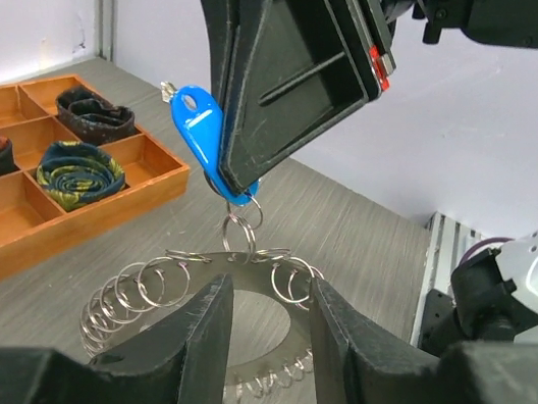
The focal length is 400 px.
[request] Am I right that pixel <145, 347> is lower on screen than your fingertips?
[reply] Yes.
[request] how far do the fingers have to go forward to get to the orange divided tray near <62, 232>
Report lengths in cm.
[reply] Looks like 19.1 cm.
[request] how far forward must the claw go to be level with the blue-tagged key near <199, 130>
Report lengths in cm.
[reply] I'd say 3.9 cm.
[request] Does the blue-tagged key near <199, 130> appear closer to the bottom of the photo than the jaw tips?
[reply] No.
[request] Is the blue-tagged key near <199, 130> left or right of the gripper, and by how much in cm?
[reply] I'd say 2.5 cm to the left.
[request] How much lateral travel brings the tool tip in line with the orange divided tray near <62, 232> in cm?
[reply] 22.5 cm to the left.
